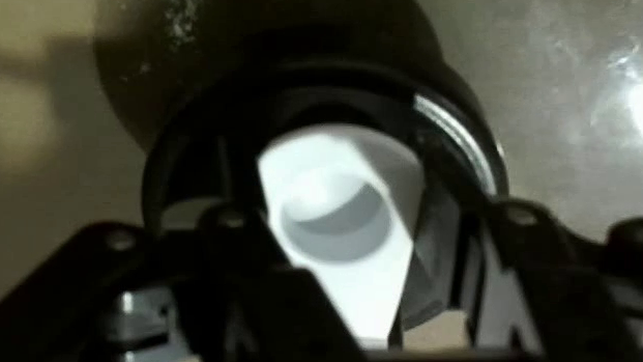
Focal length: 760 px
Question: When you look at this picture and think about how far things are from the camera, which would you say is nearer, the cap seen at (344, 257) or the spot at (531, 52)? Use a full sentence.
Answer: Of the two, the cap seen at (344, 257) and the spot at (531, 52), the one nearest the camera is the cap seen at (344, 257).

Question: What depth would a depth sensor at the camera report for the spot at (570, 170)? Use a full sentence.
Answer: The camera is separated from the spot at (570, 170) by 24.7 cm.

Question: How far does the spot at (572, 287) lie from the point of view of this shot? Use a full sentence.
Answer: From the viewpoint of this photo, the spot at (572, 287) is 10.9 cm away.

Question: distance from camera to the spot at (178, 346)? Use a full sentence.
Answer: Along the camera's viewing axis, the spot at (178, 346) is 12.2 cm out.

